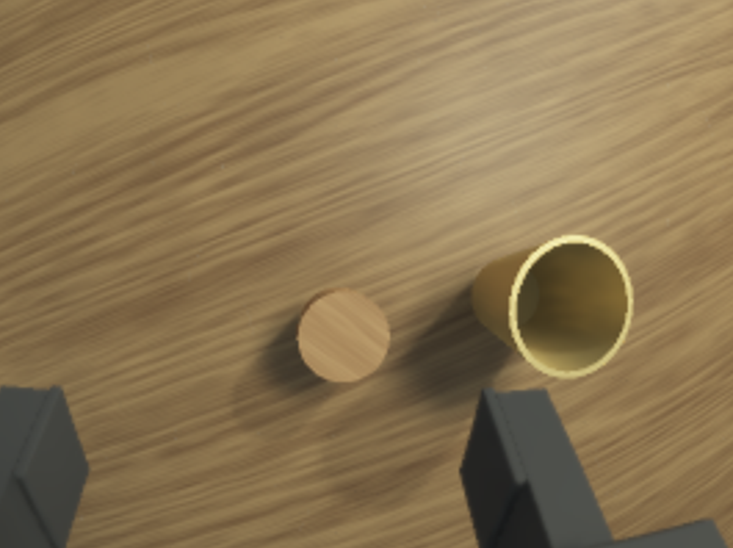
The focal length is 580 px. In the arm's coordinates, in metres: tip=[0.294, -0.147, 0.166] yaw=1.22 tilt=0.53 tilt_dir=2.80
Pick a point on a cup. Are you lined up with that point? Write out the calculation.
Cup: at (557, 305)
Where the gripper would land: (290, 303)
Offset right in the picture ~ 0.153 m
Offset up in the picture ~ -0.003 m
Picture right, in the arm's axes = (cos(yaw), sin(yaw)) = (cos(1.22), sin(1.22)) = (0.344, 0.939)
Picture up, in the arm's axes = (-sin(yaw), cos(yaw)) = (-0.939, 0.344)
Move = offset right * picture right + offset up * picture up = 0.153 * (0.344, 0.939) + (-0.003) * (-0.939, 0.344) = (0.055, 0.143) m
Target = tip + move = (0.294, -0.147) + (0.055, 0.143) = (0.349, -0.004) m
Distance to move = sqrt(0.055**2 + 0.143**2) = 0.153 m
Lined up (within 0.02 m)? 0.153 >= 0.02, so no
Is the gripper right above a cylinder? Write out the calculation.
Cylinder: at (341, 336)
Where the gripper would land: (290, 303)
Offset right in the picture ~ 0.027 m
Offset up in the picture ~ -0.013 m
Picture right, in the arm's axes = (cos(yaw), sin(yaw)) = (cos(1.22), sin(1.22)) = (0.344, 0.939)
Picture up, in the arm's axes = (-sin(yaw), cos(yaw)) = (-0.939, 0.344)
Move = offset right * picture right + offset up * picture up = 0.027 * (0.344, 0.939) + (-0.013) * (-0.939, 0.344) = (0.021, 0.021) m
Target = tip + move = (0.294, -0.147) + (0.021, 0.021) = (0.315, -0.126) m
Distance to move = sqrt(0.021**2 + 0.021**2) = 0.030 m
Lined up (within 0.02 m)? 0.030 >= 0.02, so no
